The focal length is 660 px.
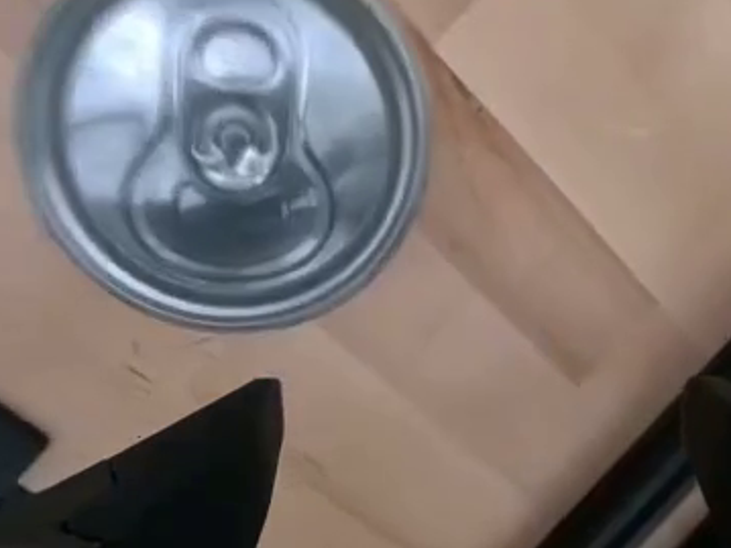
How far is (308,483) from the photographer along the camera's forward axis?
0.761 feet

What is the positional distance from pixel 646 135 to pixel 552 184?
0.039 meters

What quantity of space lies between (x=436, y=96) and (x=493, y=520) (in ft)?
0.516

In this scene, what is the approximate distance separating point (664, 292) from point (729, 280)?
29 mm

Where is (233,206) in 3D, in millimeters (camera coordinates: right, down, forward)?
(-40, -21, 210)

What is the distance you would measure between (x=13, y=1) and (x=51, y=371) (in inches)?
4.23

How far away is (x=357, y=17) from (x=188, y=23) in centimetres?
5.0

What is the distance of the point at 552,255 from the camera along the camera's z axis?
9.04 inches

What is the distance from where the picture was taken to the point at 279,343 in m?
0.221

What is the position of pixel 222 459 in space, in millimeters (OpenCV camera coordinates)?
(-18, 23, 84)

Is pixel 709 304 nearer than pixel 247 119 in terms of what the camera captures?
No

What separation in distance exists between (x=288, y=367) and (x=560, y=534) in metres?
0.126

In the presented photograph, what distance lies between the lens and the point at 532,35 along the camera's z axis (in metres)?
0.214

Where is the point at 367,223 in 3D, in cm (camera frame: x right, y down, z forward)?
(0.1, -1.7, 21.7)

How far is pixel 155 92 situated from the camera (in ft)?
0.659

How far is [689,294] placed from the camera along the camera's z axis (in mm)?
240

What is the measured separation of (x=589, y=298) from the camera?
0.235m

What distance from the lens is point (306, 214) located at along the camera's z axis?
0.213 metres

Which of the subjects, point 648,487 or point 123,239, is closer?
point 123,239

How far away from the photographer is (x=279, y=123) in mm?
207
